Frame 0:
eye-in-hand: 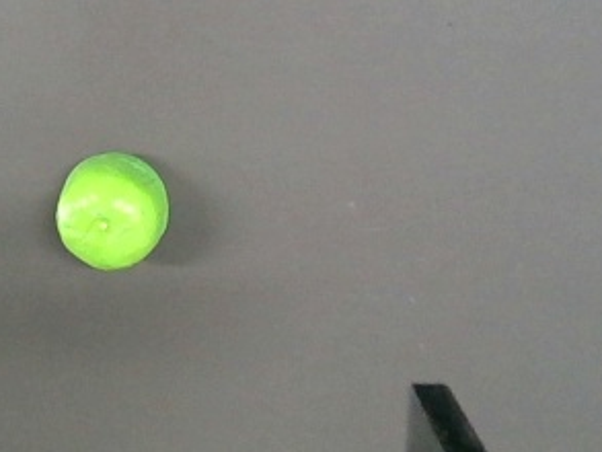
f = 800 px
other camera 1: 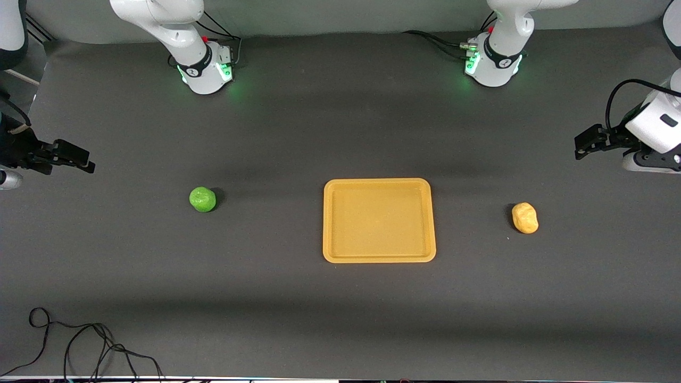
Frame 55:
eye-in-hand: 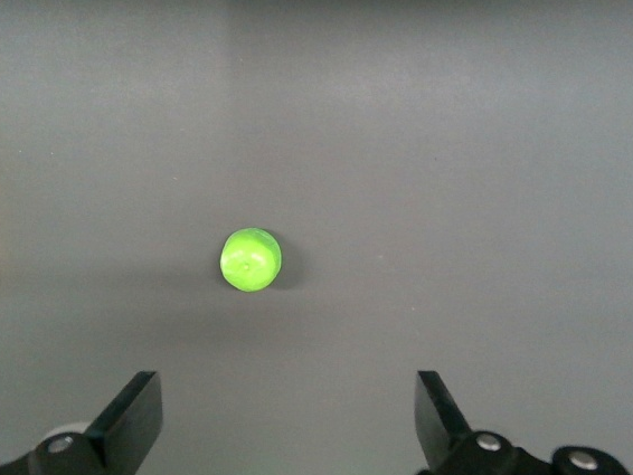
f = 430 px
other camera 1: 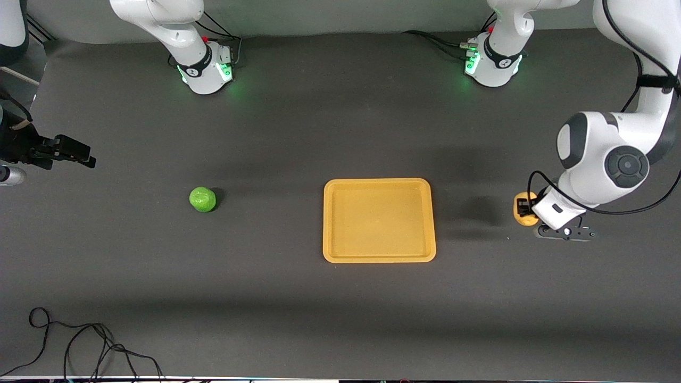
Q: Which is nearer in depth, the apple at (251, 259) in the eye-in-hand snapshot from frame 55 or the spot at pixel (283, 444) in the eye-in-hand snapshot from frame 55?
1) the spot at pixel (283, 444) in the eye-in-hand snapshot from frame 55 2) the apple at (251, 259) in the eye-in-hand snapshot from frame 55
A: 2
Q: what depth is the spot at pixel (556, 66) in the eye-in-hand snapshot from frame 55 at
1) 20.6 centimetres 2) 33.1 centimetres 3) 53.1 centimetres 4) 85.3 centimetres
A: 3
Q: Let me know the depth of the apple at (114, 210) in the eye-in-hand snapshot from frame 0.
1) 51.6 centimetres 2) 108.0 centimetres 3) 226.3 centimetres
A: 1
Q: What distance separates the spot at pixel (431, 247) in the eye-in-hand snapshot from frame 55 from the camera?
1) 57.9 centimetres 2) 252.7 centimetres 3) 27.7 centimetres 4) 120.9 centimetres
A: 1
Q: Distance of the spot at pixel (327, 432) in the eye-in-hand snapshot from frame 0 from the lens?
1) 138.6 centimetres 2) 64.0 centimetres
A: 2
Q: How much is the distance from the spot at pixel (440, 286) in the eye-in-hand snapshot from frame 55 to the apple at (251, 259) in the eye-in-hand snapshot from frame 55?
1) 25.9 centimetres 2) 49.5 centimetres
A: 1
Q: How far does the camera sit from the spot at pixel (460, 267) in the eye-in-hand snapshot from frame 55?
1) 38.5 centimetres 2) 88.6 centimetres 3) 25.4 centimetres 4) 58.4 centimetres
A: 4
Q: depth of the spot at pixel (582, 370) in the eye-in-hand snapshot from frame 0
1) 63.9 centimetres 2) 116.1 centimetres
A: 1
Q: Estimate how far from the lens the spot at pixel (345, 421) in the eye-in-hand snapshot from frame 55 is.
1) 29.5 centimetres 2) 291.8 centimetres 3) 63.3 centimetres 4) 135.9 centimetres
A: 3
